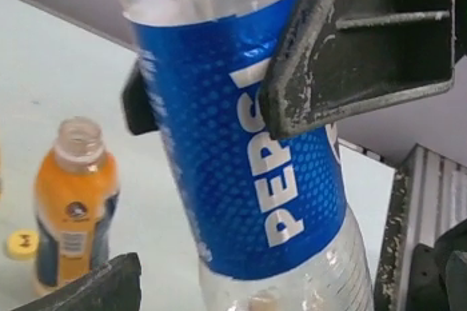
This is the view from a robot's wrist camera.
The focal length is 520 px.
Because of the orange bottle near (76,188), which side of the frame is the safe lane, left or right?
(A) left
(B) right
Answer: (B) right
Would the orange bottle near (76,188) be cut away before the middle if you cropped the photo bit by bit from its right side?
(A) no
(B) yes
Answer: (A) no
